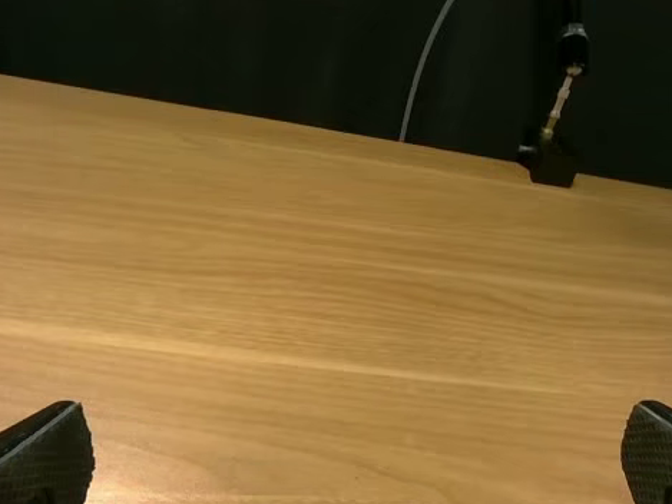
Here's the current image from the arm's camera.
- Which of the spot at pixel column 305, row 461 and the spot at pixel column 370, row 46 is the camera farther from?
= spot at pixel column 370, row 46
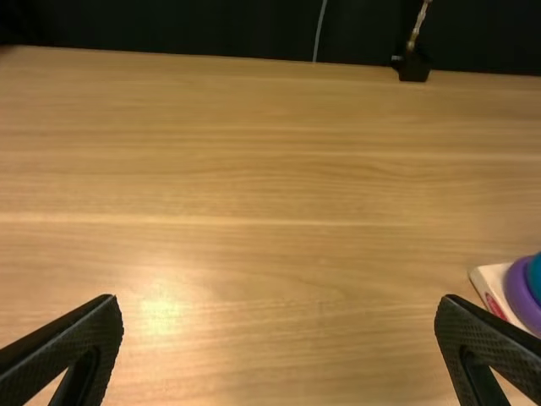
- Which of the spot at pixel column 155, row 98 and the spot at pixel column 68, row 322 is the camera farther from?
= spot at pixel column 155, row 98
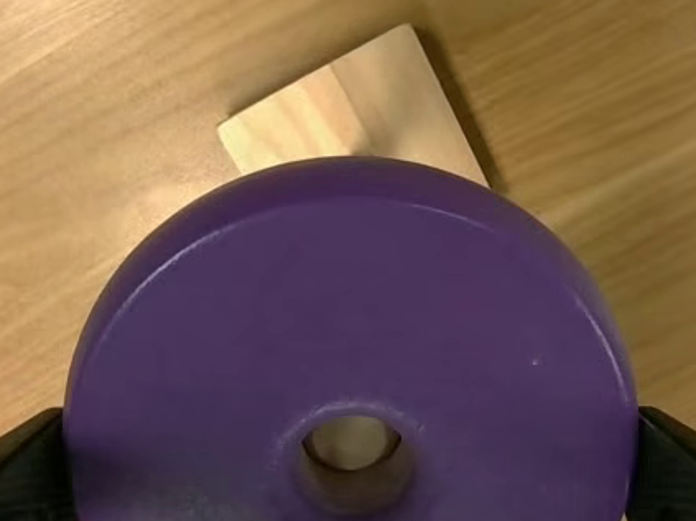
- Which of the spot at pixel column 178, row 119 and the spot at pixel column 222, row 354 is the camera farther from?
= spot at pixel column 178, row 119
